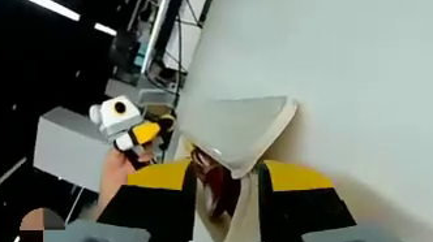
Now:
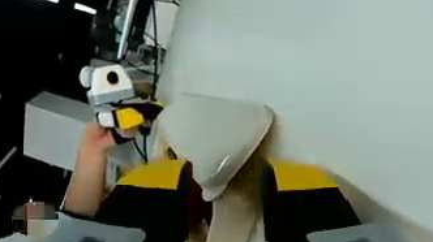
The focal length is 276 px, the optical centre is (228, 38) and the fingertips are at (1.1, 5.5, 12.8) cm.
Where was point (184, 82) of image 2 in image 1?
[208, 89]
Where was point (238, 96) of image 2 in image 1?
[260, 97]
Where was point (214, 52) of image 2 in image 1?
[240, 60]
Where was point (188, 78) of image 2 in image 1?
[211, 86]
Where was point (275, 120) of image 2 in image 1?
[298, 113]
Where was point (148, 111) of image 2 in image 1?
[165, 124]
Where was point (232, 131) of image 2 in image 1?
[253, 125]
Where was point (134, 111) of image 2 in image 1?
[152, 123]
